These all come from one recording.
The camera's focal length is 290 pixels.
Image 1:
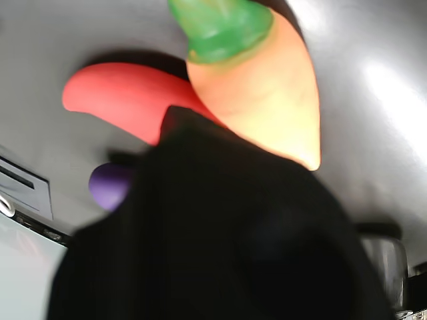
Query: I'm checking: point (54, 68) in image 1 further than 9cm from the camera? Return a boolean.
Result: True
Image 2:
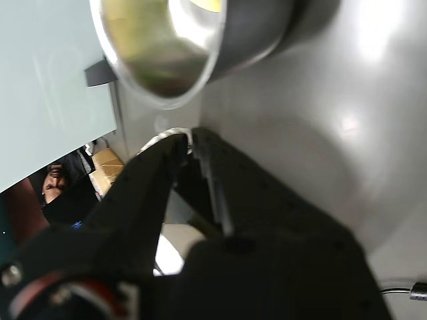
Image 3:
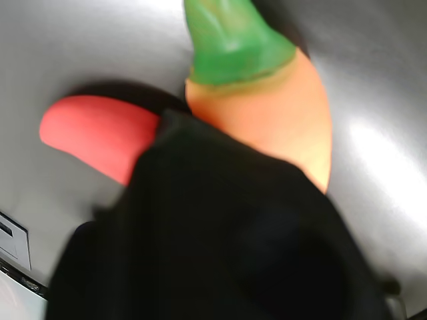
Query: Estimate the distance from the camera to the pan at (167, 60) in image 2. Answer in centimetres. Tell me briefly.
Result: About 29.6cm from the camera.
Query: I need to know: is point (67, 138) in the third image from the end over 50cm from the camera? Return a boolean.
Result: False
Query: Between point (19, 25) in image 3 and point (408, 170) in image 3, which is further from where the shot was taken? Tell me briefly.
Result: The more distant is point (408, 170) in image 3.
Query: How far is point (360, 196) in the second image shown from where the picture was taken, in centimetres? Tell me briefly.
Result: Close to 23.8cm.
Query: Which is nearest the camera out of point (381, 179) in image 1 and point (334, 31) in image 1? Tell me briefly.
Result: Should be point (334, 31) in image 1.
